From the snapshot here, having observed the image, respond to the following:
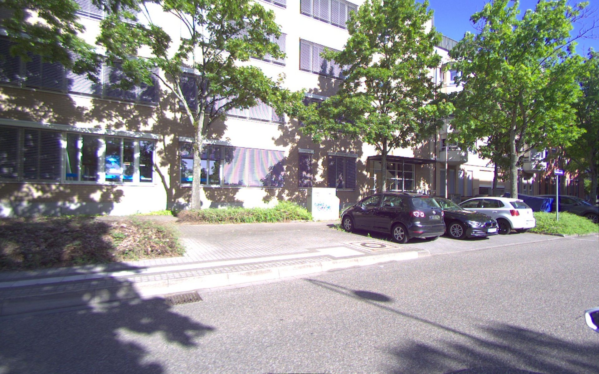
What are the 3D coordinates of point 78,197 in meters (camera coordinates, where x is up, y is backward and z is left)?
(-0.36, -14.54, 10.55)

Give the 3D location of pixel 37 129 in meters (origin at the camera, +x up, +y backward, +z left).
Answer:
(2.61, -13.88, 11.93)

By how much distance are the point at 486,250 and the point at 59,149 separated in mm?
17737

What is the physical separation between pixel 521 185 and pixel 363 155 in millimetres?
24518

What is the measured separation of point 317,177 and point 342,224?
9.38 m

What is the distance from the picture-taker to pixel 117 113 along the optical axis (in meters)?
15.3

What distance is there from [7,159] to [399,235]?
1630cm

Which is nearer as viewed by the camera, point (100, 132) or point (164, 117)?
point (100, 132)

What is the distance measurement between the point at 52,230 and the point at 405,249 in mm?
7799

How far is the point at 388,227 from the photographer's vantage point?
10.3 m

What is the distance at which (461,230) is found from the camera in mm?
10892

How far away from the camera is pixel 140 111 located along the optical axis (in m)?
15.9

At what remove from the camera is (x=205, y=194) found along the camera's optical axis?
17.5m

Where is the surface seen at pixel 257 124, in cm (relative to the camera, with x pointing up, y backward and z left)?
(388, -1907, 276)

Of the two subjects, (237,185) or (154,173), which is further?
(237,185)

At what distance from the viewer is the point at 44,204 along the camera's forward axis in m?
13.9

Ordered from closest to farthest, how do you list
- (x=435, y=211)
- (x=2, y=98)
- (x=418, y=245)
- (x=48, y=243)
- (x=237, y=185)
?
(x=48, y=243), (x=418, y=245), (x=435, y=211), (x=2, y=98), (x=237, y=185)

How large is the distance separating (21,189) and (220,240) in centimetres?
1146

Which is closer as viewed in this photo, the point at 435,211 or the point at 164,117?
the point at 435,211

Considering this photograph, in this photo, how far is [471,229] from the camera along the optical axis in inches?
417

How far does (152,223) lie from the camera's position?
6.94 m

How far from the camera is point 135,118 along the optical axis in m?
15.7

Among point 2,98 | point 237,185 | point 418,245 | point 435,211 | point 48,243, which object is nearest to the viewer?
point 48,243
